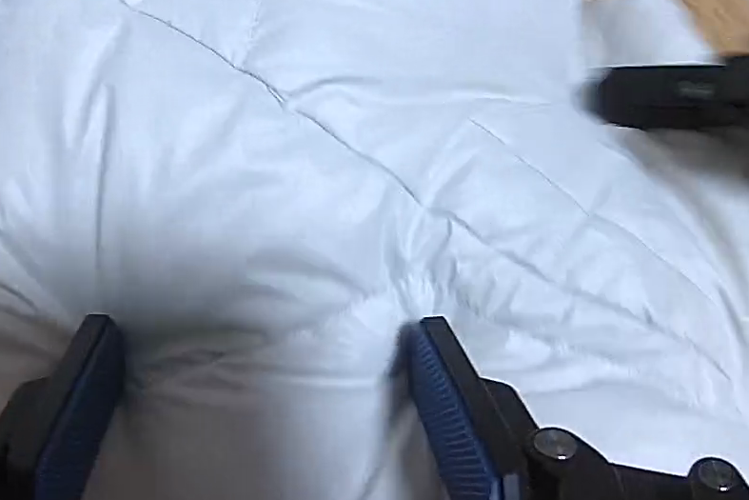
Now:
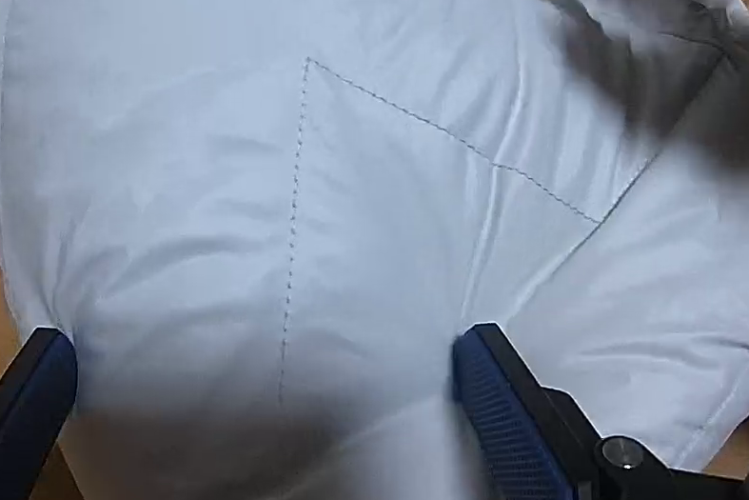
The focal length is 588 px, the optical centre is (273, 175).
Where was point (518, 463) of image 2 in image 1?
on the gripper
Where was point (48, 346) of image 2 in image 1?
on the gripper
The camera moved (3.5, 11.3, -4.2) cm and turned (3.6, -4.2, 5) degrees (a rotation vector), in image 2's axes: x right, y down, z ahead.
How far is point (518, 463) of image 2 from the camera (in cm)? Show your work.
Same point in image 1: it moves with the camera, so can't triangulate
Depth ≈ 7.9 cm
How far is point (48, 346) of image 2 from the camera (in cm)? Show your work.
Same point in image 1: it moves with the camera, so can't triangulate
Depth ≈ 9.7 cm
